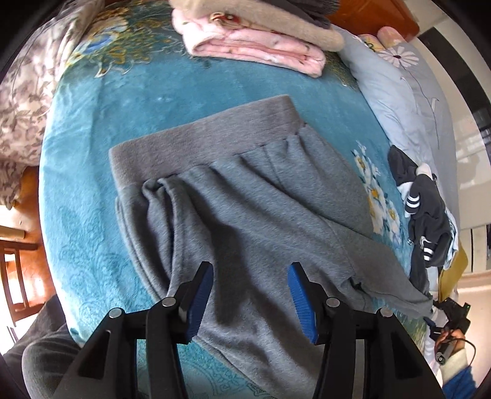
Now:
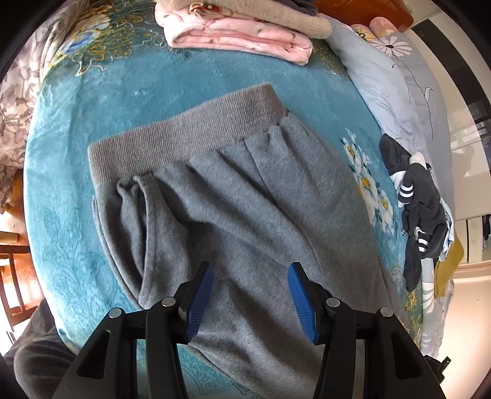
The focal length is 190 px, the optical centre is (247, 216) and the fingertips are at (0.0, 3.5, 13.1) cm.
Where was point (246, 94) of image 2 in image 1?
[267, 104]
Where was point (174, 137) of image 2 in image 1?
[198, 141]
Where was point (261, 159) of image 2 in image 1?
[279, 164]
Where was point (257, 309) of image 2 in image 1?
[275, 311]
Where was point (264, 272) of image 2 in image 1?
[281, 277]
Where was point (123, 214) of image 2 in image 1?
[150, 216]
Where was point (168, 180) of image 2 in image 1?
[193, 183]
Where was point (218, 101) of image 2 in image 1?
[241, 109]
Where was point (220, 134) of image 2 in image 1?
[243, 140]
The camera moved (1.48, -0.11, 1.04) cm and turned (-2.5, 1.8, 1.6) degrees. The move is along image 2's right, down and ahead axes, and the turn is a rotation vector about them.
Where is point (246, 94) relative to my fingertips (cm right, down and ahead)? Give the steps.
Match in image 1: (267, 104)
Lens distortion: too large to triangulate
Depth: about 13.9 cm
Right of the camera: about -0.1 cm
Down from the camera: about -10.4 cm
From the fingertips = (right, down, depth) - fingertips = (-0.1, -10.4, 13.9) - (0.0, 3.5, 13.1) = (-0.1, -13.9, 0.8) cm
Between the fingers? no
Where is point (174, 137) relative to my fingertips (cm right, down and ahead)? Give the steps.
Match in image 1: (198, 141)
Lens distortion: too large to triangulate
Depth: about 13.7 cm
Right of the camera: about -5.9 cm
Down from the camera: about -6.4 cm
From the fingertips = (right, down, depth) - fingertips = (-5.9, -6.4, 13.7) - (0.0, 3.5, 13.1) = (-5.9, -9.9, 0.6) cm
Between the fingers? no
